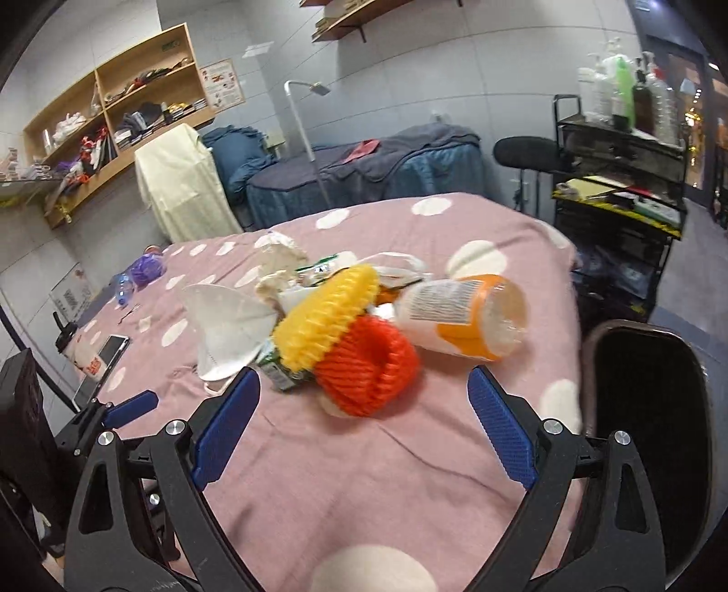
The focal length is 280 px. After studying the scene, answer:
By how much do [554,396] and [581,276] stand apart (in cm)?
58.1

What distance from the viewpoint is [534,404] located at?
0.154m

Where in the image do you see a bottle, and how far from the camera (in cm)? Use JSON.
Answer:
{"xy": [460, 319], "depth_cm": 17.2}

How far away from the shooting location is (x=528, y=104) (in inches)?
31.20

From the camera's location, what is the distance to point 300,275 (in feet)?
1.086

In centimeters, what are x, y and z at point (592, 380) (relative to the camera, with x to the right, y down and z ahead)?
(21.0, 7.8, 18.6)

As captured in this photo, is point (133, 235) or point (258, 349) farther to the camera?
point (133, 235)

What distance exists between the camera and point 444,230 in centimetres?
35.4

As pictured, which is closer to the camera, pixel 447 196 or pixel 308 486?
pixel 308 486

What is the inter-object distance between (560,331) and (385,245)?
0.836 feet

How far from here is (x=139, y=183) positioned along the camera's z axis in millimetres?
1155

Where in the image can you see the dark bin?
[651, 433]

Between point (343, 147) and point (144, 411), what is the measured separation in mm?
1918

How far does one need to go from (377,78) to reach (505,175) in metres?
0.938

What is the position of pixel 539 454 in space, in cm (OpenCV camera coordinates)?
(5.1, 4.7, 6.0)

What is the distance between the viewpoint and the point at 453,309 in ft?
0.589

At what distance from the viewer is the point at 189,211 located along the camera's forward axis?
1308 mm

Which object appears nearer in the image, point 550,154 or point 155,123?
point 550,154

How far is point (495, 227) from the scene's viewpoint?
32.4cm
